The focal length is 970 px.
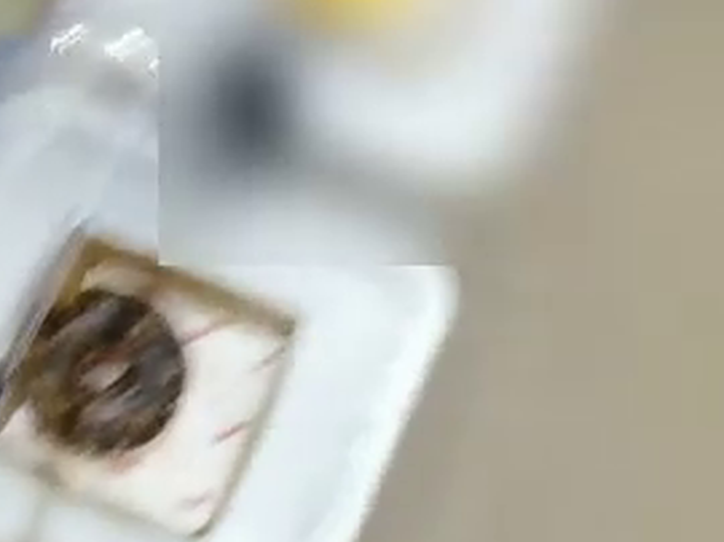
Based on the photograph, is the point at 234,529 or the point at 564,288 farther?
the point at 564,288

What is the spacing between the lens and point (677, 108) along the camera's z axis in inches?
24.30

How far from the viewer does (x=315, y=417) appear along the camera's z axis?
0.526 m

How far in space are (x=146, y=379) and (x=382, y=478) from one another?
0.138m

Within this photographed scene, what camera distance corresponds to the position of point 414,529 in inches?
20.26

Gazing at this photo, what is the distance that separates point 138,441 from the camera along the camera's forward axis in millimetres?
498

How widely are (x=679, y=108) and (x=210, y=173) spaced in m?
0.308

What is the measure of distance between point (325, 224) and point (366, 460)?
13.6 cm

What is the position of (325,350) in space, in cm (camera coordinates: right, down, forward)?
(-2.1, 4.4, 54.0)

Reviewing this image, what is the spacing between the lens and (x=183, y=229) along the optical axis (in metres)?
0.563

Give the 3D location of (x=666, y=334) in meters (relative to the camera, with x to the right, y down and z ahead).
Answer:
(0.181, 0.037, 0.561)

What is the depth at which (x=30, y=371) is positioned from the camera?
1.644 ft

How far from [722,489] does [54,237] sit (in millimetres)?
419

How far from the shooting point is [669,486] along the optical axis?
1.733 ft

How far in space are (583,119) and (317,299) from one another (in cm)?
21.1

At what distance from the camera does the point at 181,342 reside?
0.521 metres

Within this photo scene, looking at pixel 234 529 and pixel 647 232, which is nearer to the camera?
pixel 234 529

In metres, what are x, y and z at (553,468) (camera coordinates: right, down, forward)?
(0.106, 0.111, 0.530)

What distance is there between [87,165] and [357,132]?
16.5 centimetres

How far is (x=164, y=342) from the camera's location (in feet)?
1.689
